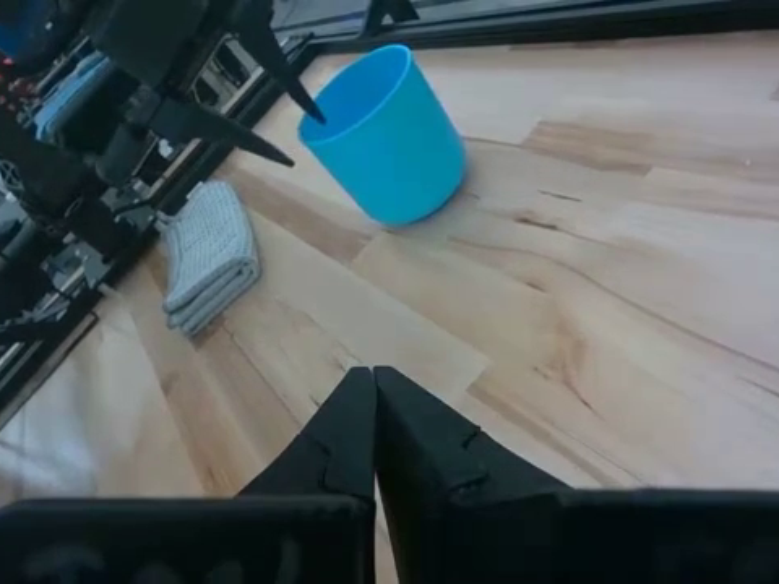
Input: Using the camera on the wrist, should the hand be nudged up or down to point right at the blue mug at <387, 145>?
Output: up
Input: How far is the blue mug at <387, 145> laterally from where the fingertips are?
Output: right by 3.0 cm
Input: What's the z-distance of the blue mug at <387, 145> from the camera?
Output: roughly 31.7 cm
